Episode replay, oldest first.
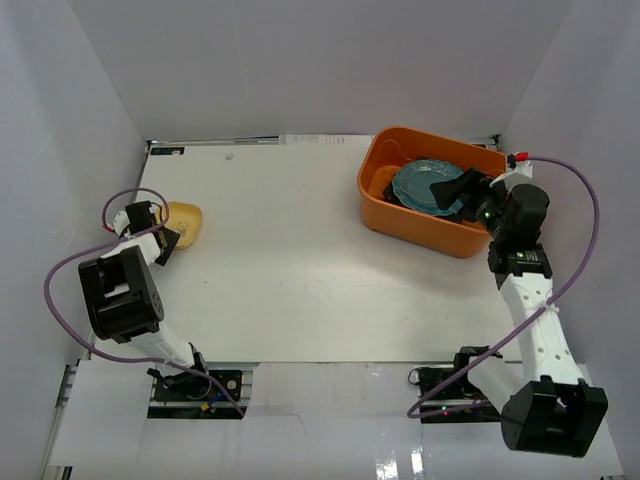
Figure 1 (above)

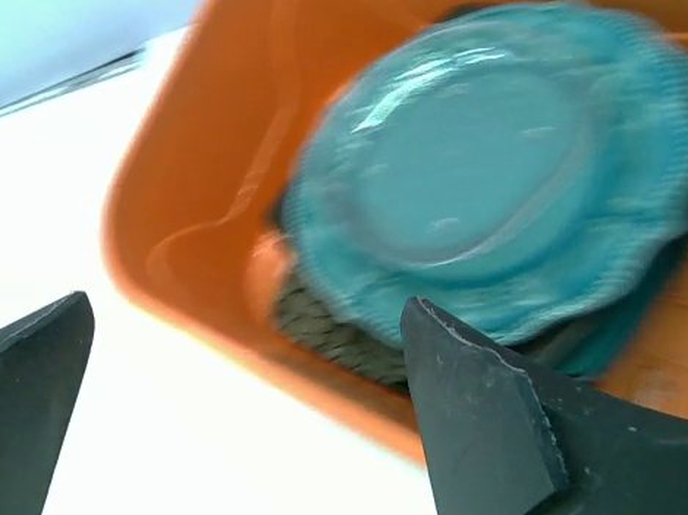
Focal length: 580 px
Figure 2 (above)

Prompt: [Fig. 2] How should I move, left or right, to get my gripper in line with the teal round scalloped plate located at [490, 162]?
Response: Right

